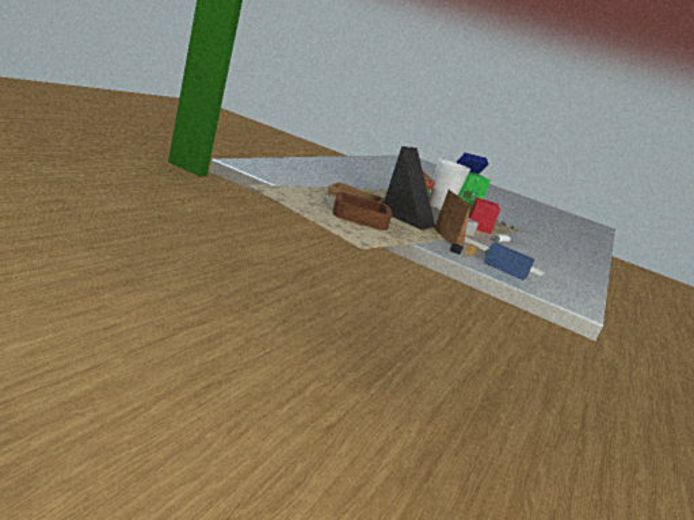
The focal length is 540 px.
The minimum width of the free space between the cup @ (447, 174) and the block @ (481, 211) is 4 cm.
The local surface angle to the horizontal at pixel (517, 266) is 89°.
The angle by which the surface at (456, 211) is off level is 90°.
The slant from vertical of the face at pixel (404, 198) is 1°.
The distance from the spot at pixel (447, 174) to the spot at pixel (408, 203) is 17 cm.
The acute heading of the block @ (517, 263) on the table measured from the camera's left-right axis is 33°.
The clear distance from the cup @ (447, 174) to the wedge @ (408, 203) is 9 cm.
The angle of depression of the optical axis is 19°.
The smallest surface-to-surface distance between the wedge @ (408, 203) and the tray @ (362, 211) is 4 cm.
